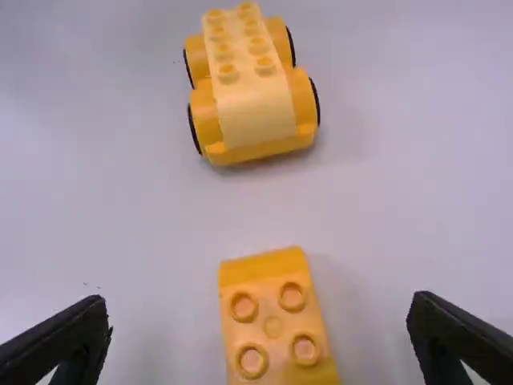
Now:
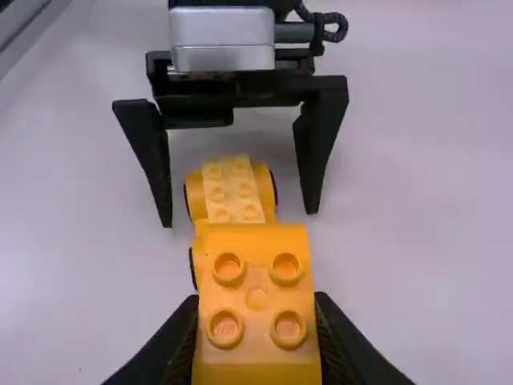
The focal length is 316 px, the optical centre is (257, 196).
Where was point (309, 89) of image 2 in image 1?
moved
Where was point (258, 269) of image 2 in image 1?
moved
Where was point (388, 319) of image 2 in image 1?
[445, 145]
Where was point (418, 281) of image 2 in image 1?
[466, 104]
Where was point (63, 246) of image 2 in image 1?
[41, 176]
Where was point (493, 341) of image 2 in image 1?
out of view
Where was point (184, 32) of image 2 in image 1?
out of view
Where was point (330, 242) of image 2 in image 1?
[351, 94]
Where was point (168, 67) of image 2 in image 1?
out of view
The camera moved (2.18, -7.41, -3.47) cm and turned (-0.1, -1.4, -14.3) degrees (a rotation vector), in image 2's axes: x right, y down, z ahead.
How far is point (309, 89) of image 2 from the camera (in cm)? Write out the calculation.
Match in image 1: it moved, so can't triangulate
Depth ~ 18.7 cm
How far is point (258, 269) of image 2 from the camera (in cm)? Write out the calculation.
Match in image 1: it moved, so can't triangulate
Depth ~ 8.8 cm
